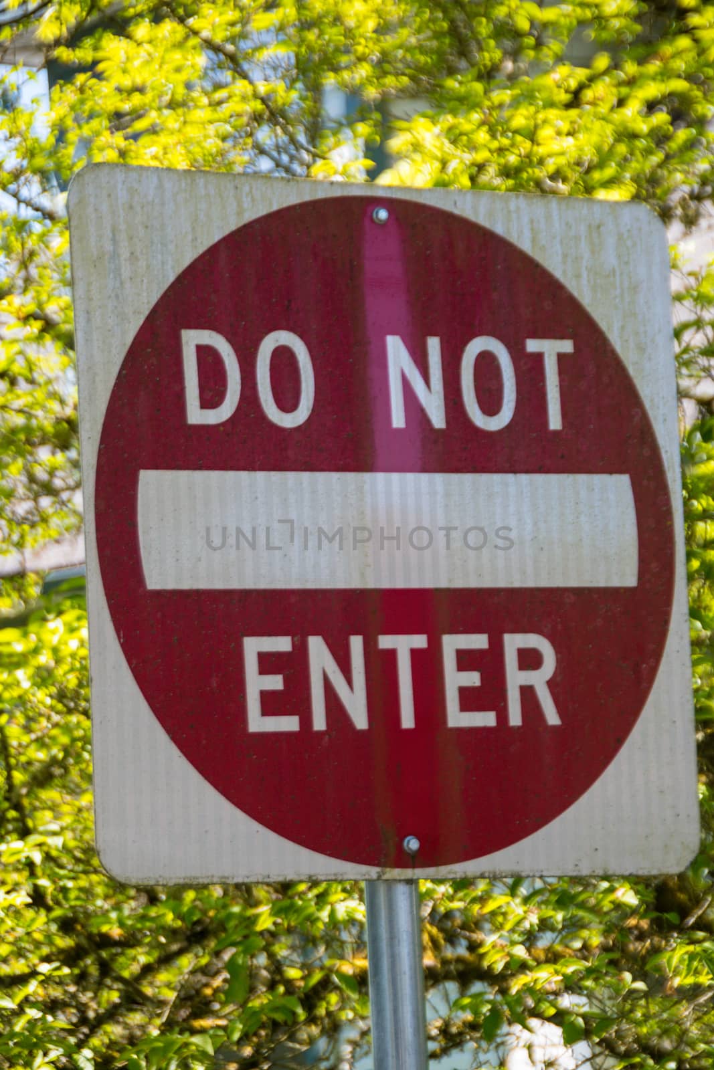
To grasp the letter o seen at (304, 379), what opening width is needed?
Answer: Maybe 0.06 m.
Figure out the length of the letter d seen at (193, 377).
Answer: I'd say 0.10 m.
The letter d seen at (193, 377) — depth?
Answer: 1.94 m.
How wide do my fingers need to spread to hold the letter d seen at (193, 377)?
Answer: 0.06 m wide.
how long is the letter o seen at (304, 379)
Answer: Looks like 0.11 m.
